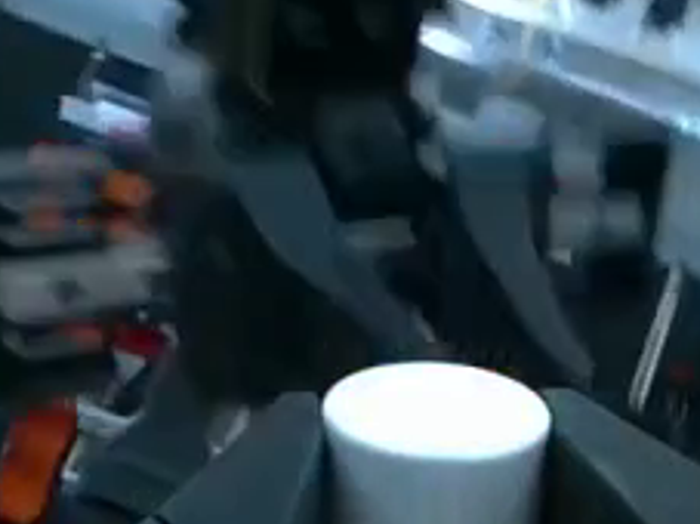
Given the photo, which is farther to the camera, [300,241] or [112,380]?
[112,380]

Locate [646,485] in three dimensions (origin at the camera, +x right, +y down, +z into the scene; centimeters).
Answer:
(2.4, 1.8, 8.1)

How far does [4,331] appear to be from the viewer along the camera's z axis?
0.215 metres

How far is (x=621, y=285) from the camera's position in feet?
0.925

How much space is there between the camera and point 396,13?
247 millimetres

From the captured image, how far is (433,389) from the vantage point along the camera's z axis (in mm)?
103

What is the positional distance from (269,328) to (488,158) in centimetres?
6.7

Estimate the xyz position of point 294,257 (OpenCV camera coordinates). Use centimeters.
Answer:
(-1.2, -0.1, 20.8)

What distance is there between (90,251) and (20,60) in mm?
4327

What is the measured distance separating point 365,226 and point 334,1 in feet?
0.179

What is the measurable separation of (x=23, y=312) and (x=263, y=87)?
3.14 inches

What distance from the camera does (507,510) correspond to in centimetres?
9.3

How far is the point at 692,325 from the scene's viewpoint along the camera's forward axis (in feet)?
16.179

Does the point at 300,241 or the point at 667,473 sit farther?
the point at 300,241

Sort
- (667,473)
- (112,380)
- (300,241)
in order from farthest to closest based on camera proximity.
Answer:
(112,380)
(300,241)
(667,473)

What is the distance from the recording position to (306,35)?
0.241 meters

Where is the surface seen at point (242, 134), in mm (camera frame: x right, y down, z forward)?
(-27, -31, 243)

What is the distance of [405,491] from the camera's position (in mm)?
91

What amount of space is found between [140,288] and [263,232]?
0.130ft

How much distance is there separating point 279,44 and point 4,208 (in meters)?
0.075

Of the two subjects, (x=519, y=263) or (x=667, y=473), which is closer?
(x=667, y=473)

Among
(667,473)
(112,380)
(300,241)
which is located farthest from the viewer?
(112,380)

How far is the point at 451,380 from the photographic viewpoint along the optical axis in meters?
0.106
